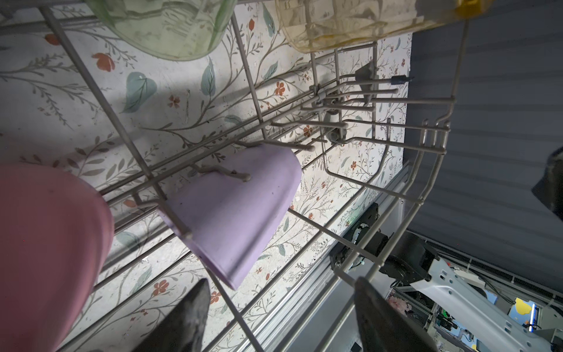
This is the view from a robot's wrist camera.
> The surface at x=329, y=152 or the surface at x=509, y=303: which one is nearer the camera? Use a full sentence.
The surface at x=329, y=152 and the surface at x=509, y=303 differ in depth, and the closer of them is the surface at x=329, y=152.
> Pick the nearer of the surface at x=483, y=107 and the surface at x=455, y=164. Use a full sentence.
Of the surface at x=455, y=164 and the surface at x=483, y=107, the one nearer the lens is the surface at x=483, y=107.
> What depth does the camera see the surface at x=283, y=18 at in cm? Use a full sentence.
The distance from the camera to the surface at x=283, y=18 is 19 cm.
> Order the surface at x=234, y=116 and the surface at x=276, y=307 by distance to the camera: which is closest? Use a full sentence.
Comparing the surface at x=234, y=116 with the surface at x=276, y=307, the nearer to the camera is the surface at x=234, y=116.
